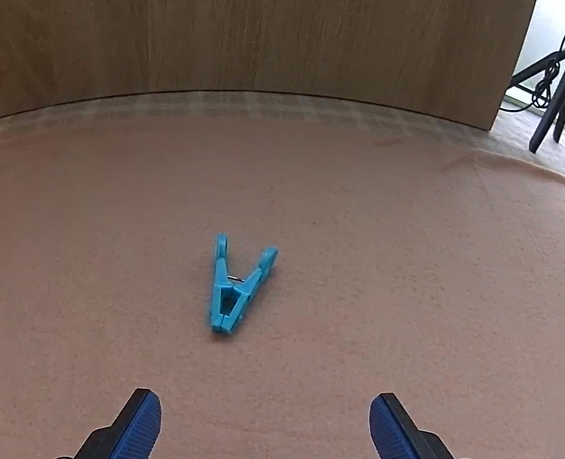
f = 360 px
Which is nearer to us in this shot, the wooden board at (252, 1) or the blue clip at (236, 286)? Answer: the blue clip
distance camera the point at (425, 394)
Round it. Answer: 17 centimeters
which of the point at (273, 50) and the point at (531, 253) does the camera see from farther away Answer: the point at (273, 50)
how far apart the wooden board at (252, 1) and the blue clip at (236, 286)
Round it. Answer: 25 centimeters
Range to the point at (308, 350)? Round it. Answer: 18 centimeters
Camera-wise, the point at (202, 365) or the point at (339, 161), which is closer? Answer: the point at (202, 365)
From the camera's point of view, is the point at (103, 403) more than 10 centimeters away? Reply YES or NO. Answer: YES
